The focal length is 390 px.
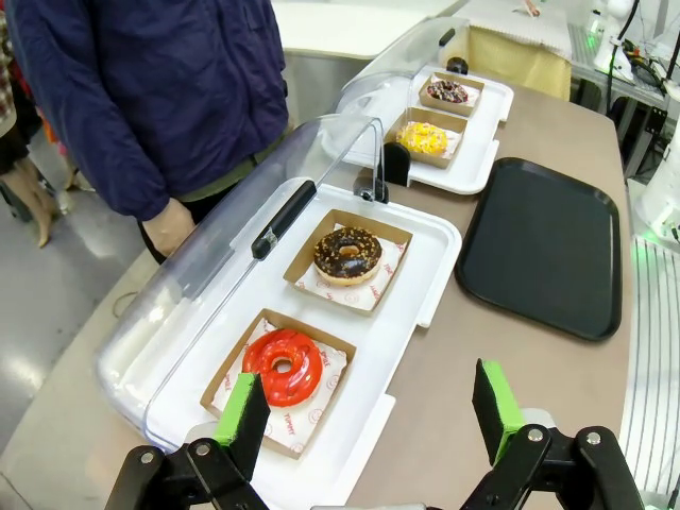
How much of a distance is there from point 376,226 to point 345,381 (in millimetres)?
231

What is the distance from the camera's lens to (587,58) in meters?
1.474

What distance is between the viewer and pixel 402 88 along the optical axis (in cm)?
54.0

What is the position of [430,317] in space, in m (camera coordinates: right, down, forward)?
(0.110, 0.069, 0.456)

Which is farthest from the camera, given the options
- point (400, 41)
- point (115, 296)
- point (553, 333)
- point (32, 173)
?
point (32, 173)

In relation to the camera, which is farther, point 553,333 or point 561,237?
point 561,237

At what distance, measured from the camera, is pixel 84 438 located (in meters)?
1.160

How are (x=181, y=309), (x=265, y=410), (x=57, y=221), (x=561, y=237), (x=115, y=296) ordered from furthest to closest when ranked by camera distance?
(x=57, y=221) > (x=115, y=296) > (x=561, y=237) > (x=181, y=309) > (x=265, y=410)

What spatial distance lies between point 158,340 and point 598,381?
506mm

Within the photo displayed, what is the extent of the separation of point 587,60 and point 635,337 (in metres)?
1.633

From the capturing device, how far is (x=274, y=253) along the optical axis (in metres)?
0.560

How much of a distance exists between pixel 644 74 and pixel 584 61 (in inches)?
14.42

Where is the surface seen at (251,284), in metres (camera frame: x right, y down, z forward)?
(-0.123, 0.033, 0.527)

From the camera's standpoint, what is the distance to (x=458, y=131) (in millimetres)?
729

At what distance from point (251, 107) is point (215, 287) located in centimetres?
47.2

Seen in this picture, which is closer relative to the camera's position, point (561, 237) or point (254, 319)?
point (254, 319)

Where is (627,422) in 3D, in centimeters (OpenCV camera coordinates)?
(45.8, 25.7, 45.2)

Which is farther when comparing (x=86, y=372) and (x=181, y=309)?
(x=86, y=372)

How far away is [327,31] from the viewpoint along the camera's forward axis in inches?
46.68

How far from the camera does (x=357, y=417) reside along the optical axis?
1.318ft

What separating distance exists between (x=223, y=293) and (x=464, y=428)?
0.302m

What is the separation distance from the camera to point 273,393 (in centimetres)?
39.3

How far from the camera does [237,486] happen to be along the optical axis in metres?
0.084
